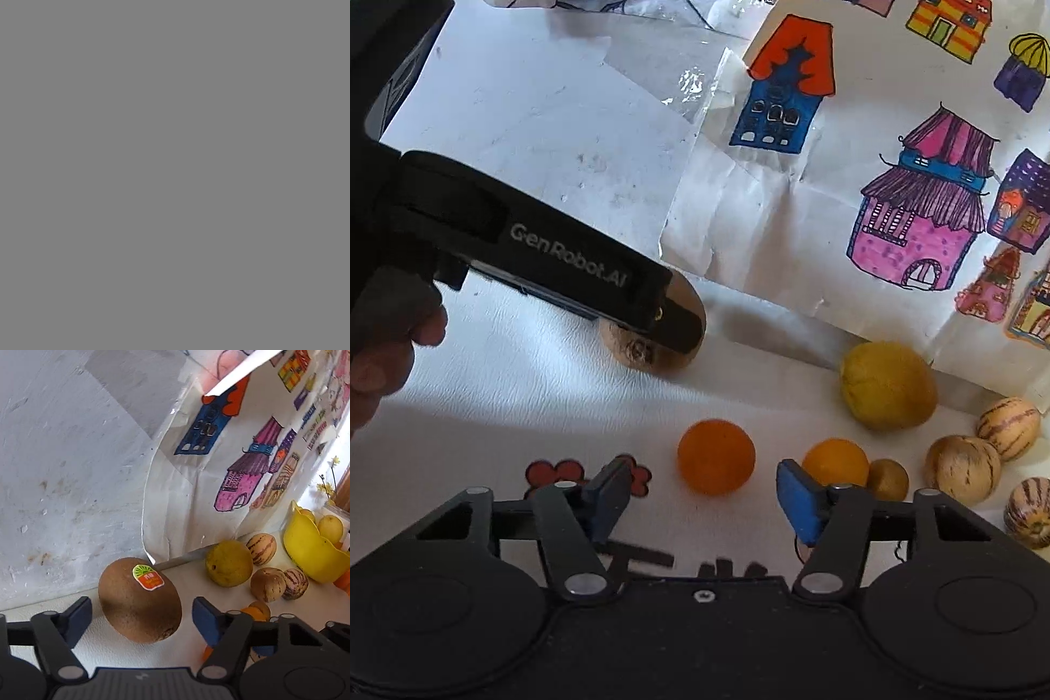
The yellow bowl located at (312, 551) is how far from the camera? (in m) Leave out the unit. Answer: 0.433
How far is the yellow bowl located at (312, 551) away from the spot at (226, 477)? (in m) Leave out the unit. Answer: 0.329
Could you estimate how far the spot at (11, 508) is from the camera? (in m) Leave out the unit. Answer: 0.097
Camera distance of the white wall located at (8, 446)? (in m) Leave out the unit. Answer: 0.079
Are the camera and the brown kiwi located at (140, 601) separated by more than 0.29 m? Write 1 for yes and 0 for no. Answer: 0
Distance of the spot at (225, 435) relative to the brown kiwi located at (140, 601)? (in m) Leave out the unit. Answer: 0.131
Estimate how far the spot at (13, 436) lies from the white wall located at (8, 446) in the physical scene. (in m) Leave out the unit. Answer: 0.005
Estimate the distance between the camera and the spot at (225, 435). (in m) Leave out the unit. Answer: 0.173
